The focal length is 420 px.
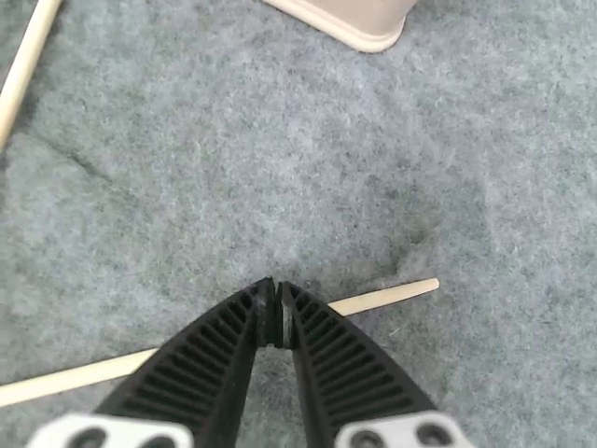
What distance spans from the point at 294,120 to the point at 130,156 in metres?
0.061

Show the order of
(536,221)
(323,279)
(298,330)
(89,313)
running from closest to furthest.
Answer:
1. (298,330)
2. (89,313)
3. (323,279)
4. (536,221)

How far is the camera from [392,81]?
17.8cm

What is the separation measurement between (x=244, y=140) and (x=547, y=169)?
0.450 feet

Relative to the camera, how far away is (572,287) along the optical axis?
0.607 feet

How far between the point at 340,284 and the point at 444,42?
11.8cm

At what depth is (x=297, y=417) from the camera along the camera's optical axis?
0.472 ft

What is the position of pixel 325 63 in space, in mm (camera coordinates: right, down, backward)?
(12, -63, -171)

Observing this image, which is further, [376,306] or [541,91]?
[541,91]

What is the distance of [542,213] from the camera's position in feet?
0.614

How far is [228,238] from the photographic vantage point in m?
0.149

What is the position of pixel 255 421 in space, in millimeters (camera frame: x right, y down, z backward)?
(-13, 66, -140)

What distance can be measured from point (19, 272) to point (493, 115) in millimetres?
193

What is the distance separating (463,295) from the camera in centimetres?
17.0

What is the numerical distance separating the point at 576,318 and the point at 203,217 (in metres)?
0.163

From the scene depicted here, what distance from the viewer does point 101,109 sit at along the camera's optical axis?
14.5 cm

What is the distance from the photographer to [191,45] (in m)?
0.158

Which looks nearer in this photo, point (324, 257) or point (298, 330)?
point (298, 330)

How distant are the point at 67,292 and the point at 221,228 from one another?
5.2 centimetres

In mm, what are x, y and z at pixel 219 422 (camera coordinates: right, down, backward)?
(-15, 40, -83)

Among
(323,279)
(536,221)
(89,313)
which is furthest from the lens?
(536,221)

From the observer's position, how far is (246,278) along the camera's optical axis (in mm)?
149

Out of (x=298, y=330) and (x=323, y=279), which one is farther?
(x=323, y=279)
